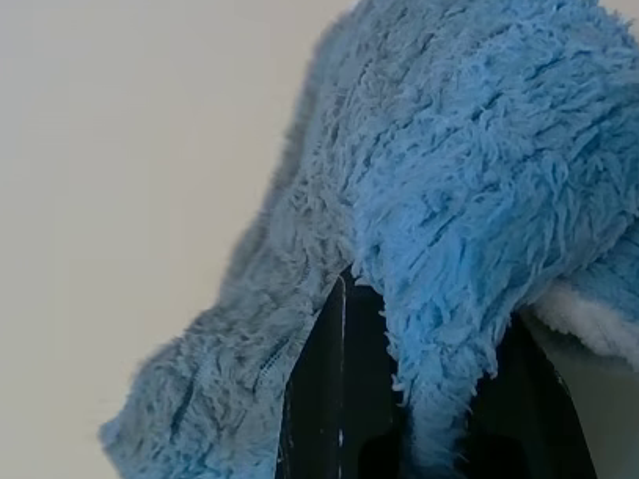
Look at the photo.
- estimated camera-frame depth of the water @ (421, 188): no water visible
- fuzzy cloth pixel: (498, 203)
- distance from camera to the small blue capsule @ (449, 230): can't see any small blue capsule
